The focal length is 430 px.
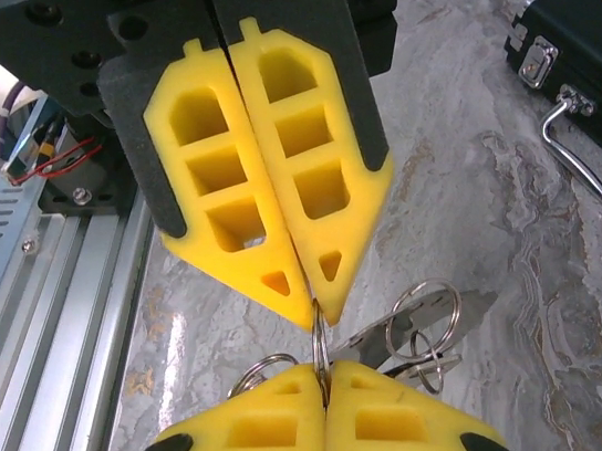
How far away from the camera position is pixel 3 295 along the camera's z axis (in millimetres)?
304

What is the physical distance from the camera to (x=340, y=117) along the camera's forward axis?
0.09m

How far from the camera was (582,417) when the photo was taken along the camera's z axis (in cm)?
23.8

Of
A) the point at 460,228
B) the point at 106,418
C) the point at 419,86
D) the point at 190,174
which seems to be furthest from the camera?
the point at 419,86

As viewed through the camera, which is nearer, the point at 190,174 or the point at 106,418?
the point at 190,174

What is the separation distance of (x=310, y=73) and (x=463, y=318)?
0.23m

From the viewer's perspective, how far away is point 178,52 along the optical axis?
9.1cm

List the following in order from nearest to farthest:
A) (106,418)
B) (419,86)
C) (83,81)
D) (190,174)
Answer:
1. (190,174)
2. (83,81)
3. (106,418)
4. (419,86)

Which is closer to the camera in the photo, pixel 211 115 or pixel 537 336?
pixel 211 115

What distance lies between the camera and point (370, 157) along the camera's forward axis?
0.09m

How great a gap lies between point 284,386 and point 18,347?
0.27m

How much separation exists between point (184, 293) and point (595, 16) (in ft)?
1.31

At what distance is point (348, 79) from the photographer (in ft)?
0.29

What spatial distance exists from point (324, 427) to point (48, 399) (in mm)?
262

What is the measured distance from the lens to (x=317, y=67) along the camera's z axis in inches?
3.50

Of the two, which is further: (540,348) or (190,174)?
(540,348)

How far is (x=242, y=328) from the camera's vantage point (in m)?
0.28

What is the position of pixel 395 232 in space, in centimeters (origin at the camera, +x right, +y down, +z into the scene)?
(7.0, 0.5, 31.5)

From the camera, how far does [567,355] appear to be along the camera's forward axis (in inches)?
10.15

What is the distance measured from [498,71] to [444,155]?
0.13 meters

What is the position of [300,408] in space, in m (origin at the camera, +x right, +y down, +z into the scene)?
(0.000, 0.031, 0.072)

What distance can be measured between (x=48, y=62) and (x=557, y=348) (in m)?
0.29

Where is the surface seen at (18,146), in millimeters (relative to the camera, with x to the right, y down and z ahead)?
(-231, -65, 361)
